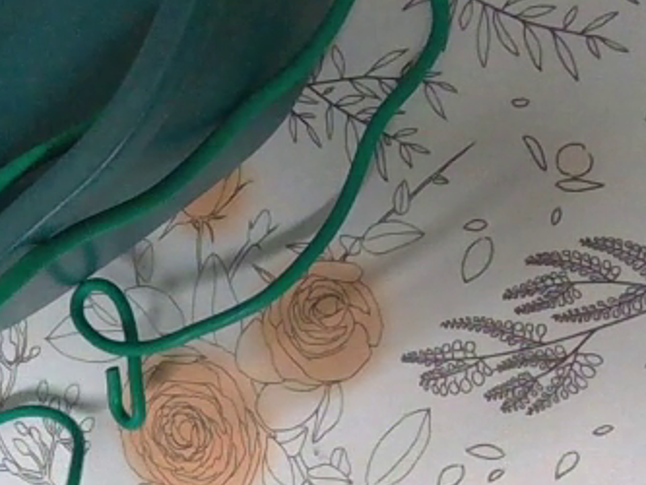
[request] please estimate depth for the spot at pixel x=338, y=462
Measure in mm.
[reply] Approx. 154 mm
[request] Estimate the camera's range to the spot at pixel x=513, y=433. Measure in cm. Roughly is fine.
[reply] Approx. 14 cm
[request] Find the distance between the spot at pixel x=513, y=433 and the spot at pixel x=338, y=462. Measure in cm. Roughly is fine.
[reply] Approx. 4 cm
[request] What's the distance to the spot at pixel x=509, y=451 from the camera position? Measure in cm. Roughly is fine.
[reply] Approx. 14 cm
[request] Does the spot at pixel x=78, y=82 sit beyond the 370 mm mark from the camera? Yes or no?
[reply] No
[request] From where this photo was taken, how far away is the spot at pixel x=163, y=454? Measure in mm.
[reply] Approx. 170 mm
